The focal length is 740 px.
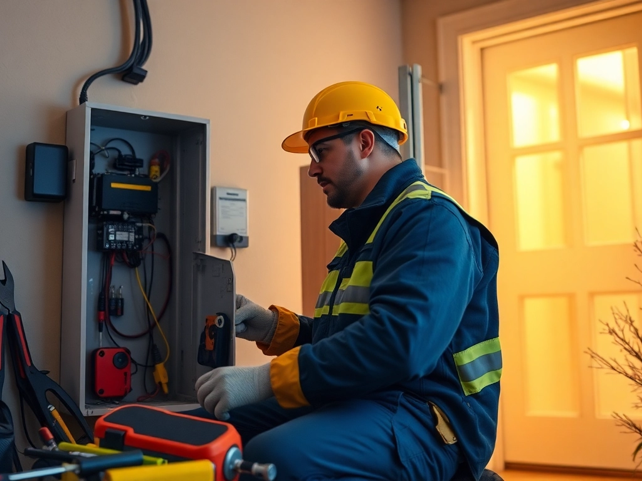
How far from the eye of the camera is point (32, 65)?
258 cm

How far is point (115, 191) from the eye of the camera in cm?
262

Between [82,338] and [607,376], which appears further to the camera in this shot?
[607,376]

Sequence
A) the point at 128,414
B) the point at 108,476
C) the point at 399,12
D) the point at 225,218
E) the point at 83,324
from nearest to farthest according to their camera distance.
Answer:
the point at 108,476 → the point at 128,414 → the point at 83,324 → the point at 225,218 → the point at 399,12

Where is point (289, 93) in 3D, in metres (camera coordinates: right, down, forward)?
(-0.15, -0.69, 3.46)

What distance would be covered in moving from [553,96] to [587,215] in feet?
2.09

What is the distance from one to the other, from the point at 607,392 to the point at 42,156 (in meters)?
2.70

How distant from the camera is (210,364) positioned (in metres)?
2.44

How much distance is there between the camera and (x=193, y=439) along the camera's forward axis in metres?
1.28

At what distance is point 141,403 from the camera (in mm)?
2655

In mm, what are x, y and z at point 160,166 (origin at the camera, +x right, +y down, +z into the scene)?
(-630, -289, 2883)

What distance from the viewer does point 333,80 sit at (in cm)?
368

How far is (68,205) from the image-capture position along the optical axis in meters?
2.55

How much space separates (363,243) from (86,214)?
40.6 inches

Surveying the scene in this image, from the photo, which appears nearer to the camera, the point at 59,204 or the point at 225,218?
the point at 59,204

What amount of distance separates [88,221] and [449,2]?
235cm

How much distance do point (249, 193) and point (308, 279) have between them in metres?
0.46

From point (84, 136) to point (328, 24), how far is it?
5.51ft

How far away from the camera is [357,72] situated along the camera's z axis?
383cm

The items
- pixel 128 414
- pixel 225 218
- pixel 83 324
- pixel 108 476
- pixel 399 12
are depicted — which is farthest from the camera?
pixel 399 12

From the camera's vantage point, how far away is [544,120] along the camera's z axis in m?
3.81

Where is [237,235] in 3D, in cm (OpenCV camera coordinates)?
(-35, -2, 311)

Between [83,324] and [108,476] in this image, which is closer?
[108,476]
